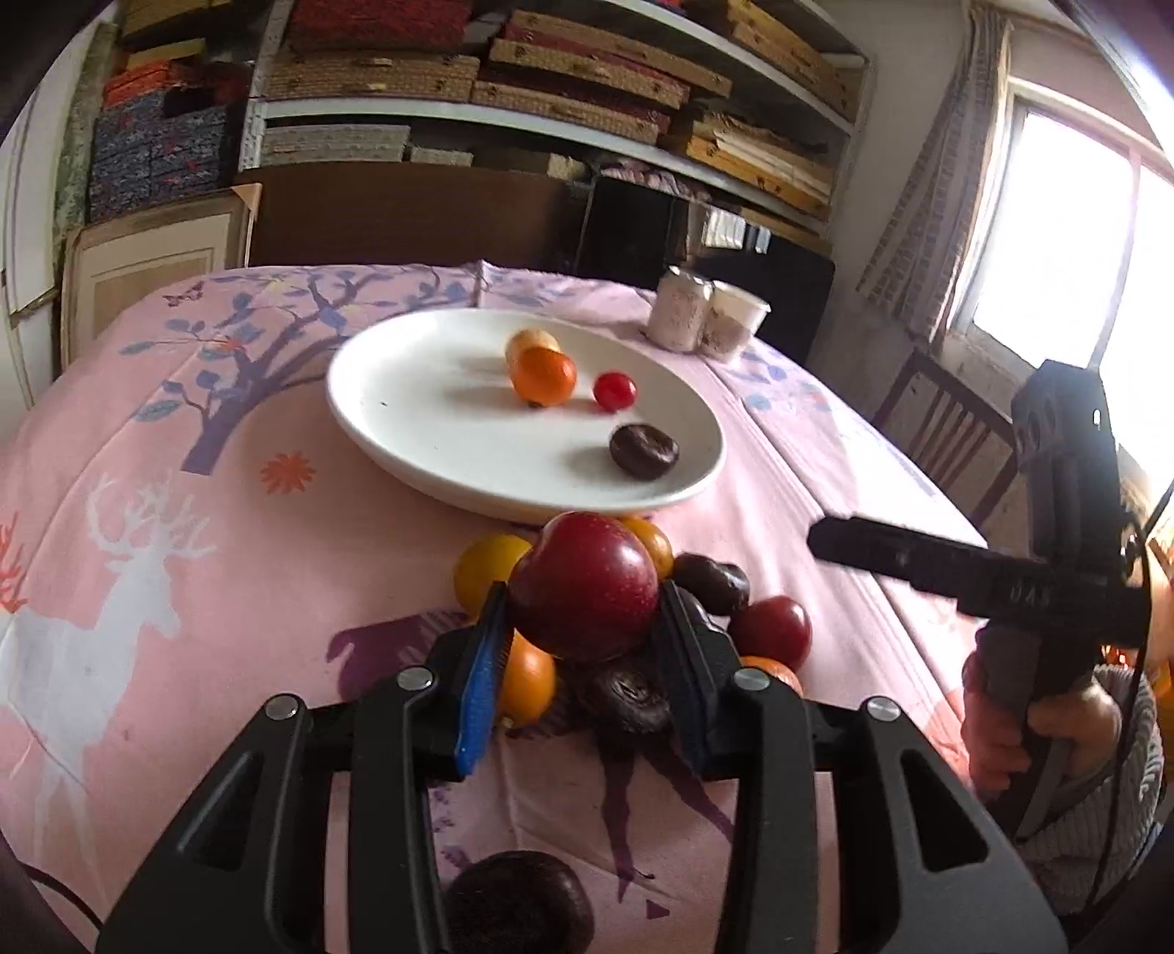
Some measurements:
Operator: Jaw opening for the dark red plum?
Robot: 3.5 cm
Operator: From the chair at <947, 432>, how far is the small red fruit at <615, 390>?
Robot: 84.9 cm
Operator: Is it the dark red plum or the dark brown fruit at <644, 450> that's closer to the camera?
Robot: The dark red plum
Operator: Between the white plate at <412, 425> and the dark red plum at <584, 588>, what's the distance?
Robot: 19.5 cm
